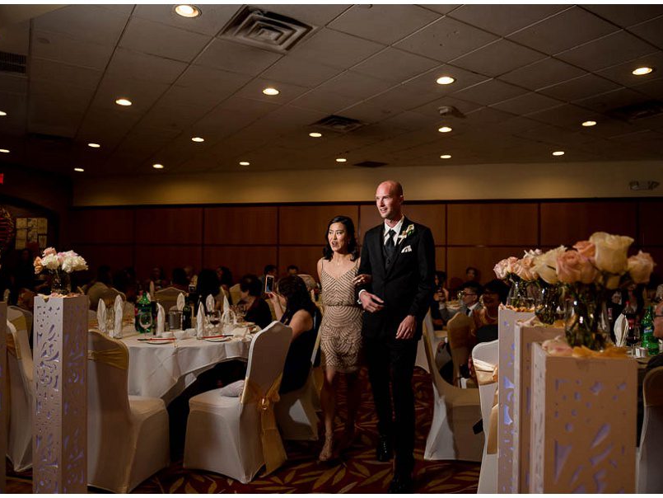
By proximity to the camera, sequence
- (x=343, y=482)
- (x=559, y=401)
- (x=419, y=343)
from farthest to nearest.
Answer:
(x=419, y=343), (x=343, y=482), (x=559, y=401)

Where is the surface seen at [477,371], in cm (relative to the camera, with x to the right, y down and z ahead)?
(65, 55, 227)

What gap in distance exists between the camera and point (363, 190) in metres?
10.1

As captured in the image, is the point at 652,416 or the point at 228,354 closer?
the point at 652,416

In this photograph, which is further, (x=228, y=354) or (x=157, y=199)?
(x=157, y=199)

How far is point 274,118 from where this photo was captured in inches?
254

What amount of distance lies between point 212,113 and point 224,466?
14.4 ft

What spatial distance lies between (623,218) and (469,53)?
6.36 m

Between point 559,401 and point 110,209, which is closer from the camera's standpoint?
point 559,401

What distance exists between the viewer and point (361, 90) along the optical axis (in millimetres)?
5321

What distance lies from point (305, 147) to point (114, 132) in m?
2.83

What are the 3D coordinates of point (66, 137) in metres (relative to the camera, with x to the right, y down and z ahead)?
(-3.88, -1.63, 7.48)

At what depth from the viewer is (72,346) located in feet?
8.16

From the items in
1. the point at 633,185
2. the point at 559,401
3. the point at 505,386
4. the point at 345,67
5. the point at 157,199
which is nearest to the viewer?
the point at 559,401

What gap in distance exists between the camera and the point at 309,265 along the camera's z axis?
10465mm

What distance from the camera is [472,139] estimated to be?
24.5 ft

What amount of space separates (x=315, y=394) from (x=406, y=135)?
427 cm

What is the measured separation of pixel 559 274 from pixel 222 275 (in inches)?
271

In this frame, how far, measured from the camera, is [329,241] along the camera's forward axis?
3414 mm

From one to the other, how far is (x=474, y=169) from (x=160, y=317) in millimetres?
7320

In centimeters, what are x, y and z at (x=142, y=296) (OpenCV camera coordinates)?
(-160, 40, 430)

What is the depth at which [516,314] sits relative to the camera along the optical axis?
1957mm

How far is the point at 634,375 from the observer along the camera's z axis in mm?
1236
